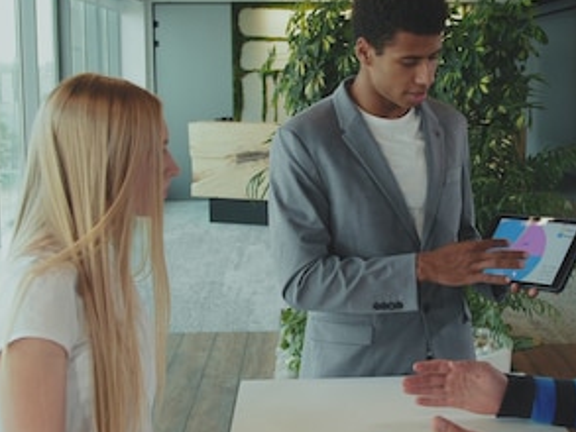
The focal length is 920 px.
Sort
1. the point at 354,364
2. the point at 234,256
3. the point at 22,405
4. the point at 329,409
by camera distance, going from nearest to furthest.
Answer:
the point at 22,405, the point at 329,409, the point at 354,364, the point at 234,256

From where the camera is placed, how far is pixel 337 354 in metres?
2.26

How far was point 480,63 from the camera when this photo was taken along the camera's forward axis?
3832mm

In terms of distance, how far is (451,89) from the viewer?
3900 mm

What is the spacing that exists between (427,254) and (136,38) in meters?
10.6

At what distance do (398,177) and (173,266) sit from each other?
5.90m

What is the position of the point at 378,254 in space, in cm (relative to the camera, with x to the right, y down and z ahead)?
(22, 9, 224)

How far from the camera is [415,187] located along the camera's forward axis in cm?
233

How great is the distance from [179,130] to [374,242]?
10.9 metres

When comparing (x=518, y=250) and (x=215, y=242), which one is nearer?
(x=518, y=250)

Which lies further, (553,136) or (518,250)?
(553,136)

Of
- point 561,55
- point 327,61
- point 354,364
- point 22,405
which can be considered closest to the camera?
point 22,405

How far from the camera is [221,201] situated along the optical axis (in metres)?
10.3

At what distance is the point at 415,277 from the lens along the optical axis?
2071 millimetres

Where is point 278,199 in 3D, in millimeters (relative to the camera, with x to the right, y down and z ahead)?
(-22, -40, 2231)

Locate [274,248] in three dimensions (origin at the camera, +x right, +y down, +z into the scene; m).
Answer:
(-0.03, 0.08, 2.25)

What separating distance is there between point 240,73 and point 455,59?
29.7ft

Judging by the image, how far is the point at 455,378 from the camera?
1657 mm

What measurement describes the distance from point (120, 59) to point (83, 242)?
36.0ft

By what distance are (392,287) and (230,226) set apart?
797 cm

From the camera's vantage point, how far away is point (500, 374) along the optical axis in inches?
64.8

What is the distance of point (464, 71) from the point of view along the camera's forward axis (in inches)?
153

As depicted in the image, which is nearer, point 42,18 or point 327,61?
point 327,61
